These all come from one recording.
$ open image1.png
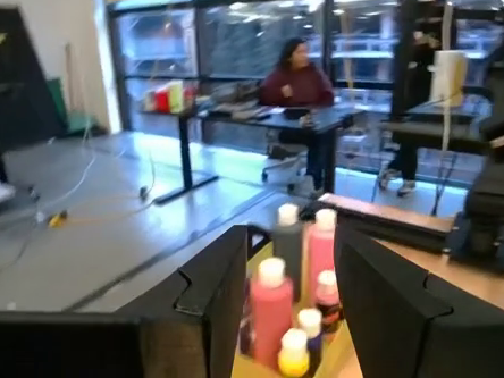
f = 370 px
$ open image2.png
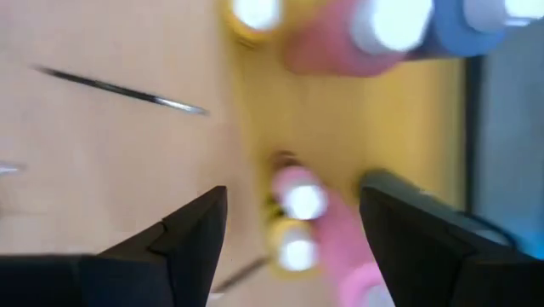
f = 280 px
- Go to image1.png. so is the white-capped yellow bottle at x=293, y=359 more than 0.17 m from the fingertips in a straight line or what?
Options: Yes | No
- Yes
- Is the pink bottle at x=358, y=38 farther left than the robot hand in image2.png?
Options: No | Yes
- No
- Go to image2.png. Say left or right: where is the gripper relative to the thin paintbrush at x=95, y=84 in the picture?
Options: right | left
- right
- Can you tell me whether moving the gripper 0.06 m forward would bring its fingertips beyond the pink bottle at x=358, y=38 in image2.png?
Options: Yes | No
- Yes
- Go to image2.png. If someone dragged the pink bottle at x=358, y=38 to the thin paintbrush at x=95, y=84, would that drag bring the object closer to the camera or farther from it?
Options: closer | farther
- farther
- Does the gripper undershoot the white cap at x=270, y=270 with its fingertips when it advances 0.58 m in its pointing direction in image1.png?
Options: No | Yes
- No
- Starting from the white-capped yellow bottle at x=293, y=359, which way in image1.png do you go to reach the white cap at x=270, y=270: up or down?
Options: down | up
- up
